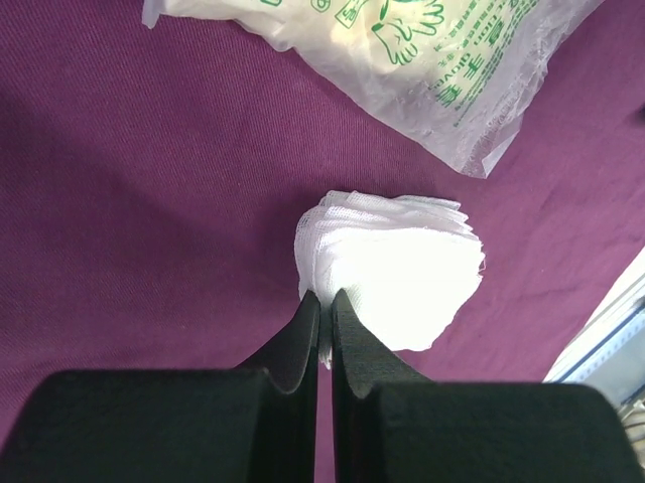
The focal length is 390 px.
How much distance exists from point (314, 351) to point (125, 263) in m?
0.068

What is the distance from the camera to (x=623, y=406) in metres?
0.721

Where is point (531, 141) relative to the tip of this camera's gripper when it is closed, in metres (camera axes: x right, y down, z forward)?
(0.093, -0.067, 0.027)

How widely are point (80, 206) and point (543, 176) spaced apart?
199 millimetres

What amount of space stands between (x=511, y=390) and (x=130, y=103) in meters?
0.102

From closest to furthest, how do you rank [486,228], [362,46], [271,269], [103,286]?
[362,46] < [103,286] < [271,269] < [486,228]

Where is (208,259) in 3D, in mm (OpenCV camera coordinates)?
(-41, 5, 131)

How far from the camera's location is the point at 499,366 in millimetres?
320

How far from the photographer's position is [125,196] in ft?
0.353

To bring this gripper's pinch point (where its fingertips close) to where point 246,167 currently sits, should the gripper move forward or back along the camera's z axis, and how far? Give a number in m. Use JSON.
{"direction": "back", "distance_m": 0.029}

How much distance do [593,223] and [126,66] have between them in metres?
0.276

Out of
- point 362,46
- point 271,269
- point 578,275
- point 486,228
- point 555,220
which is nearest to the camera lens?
point 362,46

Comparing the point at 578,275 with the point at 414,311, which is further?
the point at 578,275

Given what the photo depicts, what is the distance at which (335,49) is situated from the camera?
9.4 centimetres

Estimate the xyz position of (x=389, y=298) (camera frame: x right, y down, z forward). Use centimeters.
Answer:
(2.3, 2.1, 14.9)

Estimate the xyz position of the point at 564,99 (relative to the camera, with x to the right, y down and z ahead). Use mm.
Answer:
(104, -64, 171)

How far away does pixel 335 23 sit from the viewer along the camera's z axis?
86 millimetres

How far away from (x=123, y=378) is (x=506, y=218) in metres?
0.202

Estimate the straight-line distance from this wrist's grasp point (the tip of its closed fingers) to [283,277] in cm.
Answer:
1.8

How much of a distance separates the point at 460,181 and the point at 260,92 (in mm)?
97

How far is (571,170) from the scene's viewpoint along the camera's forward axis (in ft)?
0.678

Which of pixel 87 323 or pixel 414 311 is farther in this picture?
pixel 414 311

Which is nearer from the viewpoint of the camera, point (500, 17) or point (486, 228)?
point (500, 17)

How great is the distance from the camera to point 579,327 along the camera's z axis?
355 mm

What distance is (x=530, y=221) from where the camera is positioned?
0.215 meters

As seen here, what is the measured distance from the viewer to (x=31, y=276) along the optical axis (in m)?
0.107

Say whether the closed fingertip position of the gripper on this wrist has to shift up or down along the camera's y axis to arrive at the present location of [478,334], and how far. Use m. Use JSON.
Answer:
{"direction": "down", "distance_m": 0.040}
